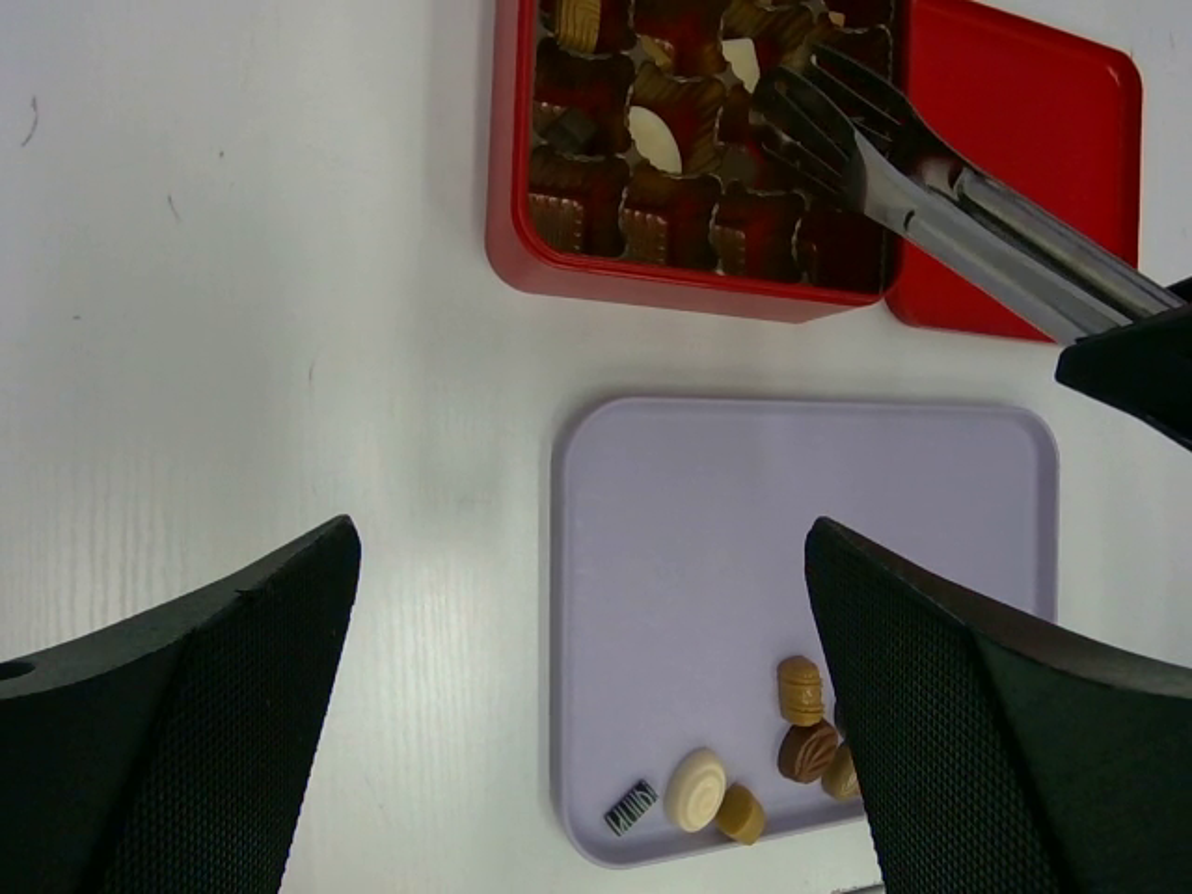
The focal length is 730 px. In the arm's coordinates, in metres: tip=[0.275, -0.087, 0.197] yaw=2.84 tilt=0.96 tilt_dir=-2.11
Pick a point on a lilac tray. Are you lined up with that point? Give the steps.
Lilac tray: at (690, 501)
Where the gripper would land, going straight down: (448, 508)
Gap right in the picture ~ 0.117 m
Gap up in the picture ~ 0.002 m
Picture right, in the arm's axes = (cos(yaw), sin(yaw)) = (cos(2.84), sin(2.84)) = (-0.955, 0.297)
Picture up, in the arm's axes = (-sin(yaw), cos(yaw)) = (-0.297, -0.955)
Move = gap right * picture right + gap up * picture up = 0.117 * (-0.955, 0.297) + 0.002 * (-0.297, -0.955) = (-0.112, 0.033) m
Target = tip + move = (0.275, -0.087) + (-0.112, 0.033) = (0.163, -0.054) m
Distance to move = sqrt((-0.112)**2 + 0.033**2) = 0.117 m
Lined up (within 0.02 m)? 0.117 >= 0.02, so no
